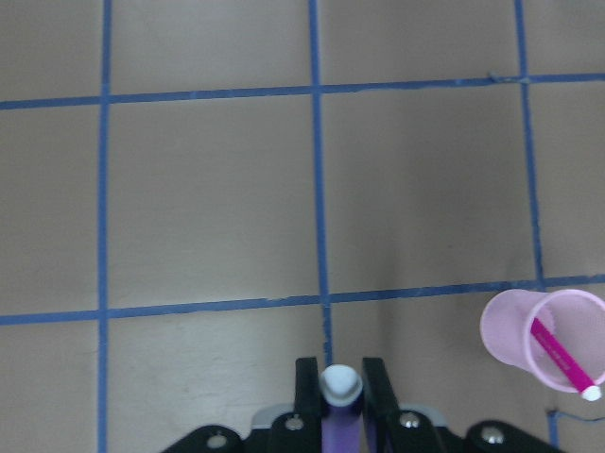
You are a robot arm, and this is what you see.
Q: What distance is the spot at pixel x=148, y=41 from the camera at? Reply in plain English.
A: 19.9 inches from the camera.
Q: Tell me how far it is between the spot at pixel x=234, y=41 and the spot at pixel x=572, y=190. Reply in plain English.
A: That's roughly 16.7 inches.
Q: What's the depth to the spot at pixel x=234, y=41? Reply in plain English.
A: The spot at pixel x=234, y=41 sits about 20.0 inches away.
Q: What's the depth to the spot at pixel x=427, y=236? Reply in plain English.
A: About 19.3 inches.
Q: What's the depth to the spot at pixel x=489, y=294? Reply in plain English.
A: About 19.2 inches from the camera.
